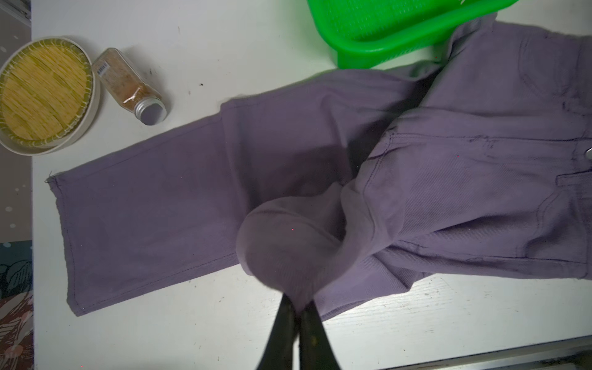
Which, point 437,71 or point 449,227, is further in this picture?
point 437,71

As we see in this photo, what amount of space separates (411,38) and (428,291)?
0.301 meters

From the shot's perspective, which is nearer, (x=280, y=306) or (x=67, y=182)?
(x=280, y=306)

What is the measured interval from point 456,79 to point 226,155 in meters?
0.339

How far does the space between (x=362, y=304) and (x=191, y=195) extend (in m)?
0.297

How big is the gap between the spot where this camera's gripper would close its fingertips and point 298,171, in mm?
234

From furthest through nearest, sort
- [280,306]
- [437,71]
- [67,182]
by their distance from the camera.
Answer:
1. [67,182]
2. [437,71]
3. [280,306]

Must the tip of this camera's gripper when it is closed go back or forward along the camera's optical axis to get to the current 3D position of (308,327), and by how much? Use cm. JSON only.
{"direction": "back", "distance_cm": 2.4}

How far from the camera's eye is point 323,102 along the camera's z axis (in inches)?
13.01

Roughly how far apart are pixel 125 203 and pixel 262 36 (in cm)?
34.5

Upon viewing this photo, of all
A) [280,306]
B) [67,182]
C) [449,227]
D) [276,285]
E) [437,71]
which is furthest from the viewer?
[67,182]

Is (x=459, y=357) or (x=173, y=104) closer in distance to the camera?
(x=459, y=357)

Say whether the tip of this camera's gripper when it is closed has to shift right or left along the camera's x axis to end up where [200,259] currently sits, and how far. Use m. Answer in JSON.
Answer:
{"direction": "left", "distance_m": 0.143}

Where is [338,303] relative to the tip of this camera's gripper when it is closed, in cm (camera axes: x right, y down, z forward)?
(5.9, 10.3, 18.3)

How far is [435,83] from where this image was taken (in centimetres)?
27.3

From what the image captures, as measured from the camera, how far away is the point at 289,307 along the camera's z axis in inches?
3.18

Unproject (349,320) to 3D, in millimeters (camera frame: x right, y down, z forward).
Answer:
(77, 183, 291)

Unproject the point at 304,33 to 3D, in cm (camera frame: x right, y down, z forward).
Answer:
(1.6, -23.3, 34.9)

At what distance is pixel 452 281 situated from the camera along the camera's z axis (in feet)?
0.934

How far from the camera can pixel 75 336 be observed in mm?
321

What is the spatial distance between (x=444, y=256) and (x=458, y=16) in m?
0.264

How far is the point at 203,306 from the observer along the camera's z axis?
309 millimetres

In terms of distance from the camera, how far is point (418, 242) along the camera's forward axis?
0.265 meters

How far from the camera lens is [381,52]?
9.19 inches

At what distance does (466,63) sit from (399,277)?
0.281 meters

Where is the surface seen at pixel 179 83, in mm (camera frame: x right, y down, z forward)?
(-199, -157, 358)

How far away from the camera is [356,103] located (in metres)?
0.323
